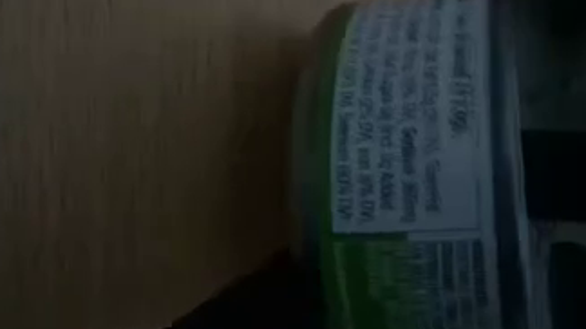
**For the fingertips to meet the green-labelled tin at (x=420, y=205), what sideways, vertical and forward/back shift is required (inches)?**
The fingertips will meet the green-labelled tin at (x=420, y=205) after a gripper-frame move of 0.2 inches to the left, 0.8 inches up and 0.7 inches back.

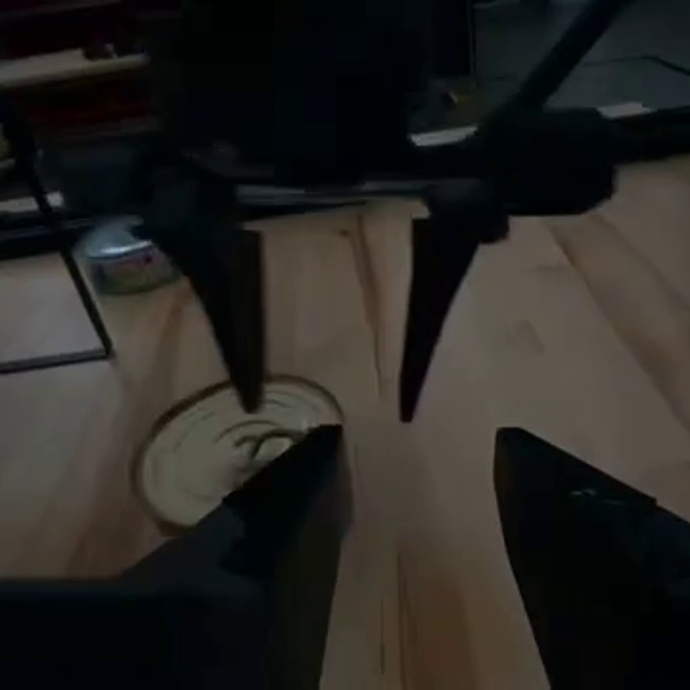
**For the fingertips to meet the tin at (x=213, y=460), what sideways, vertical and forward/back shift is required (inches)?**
The fingertips will meet the tin after a gripper-frame move of 3.4 inches to the left, 3.9 inches down and 6.7 inches forward.

